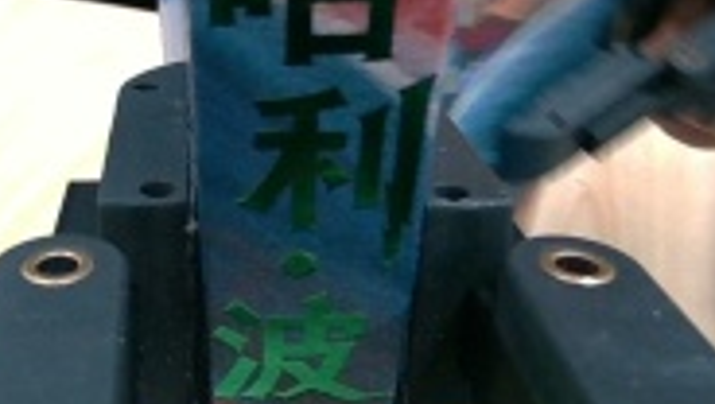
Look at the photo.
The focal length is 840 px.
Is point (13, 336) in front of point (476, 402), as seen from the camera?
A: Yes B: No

A

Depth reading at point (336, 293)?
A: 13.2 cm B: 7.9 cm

B

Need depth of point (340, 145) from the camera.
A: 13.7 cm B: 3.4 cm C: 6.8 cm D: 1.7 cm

C

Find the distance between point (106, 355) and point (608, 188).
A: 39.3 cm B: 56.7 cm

A

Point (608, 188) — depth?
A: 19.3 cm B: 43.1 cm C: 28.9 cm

B

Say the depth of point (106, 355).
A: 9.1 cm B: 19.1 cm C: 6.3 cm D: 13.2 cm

C

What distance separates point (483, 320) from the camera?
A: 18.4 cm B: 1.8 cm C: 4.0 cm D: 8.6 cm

D

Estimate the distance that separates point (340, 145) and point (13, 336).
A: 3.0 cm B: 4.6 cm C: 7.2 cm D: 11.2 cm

A

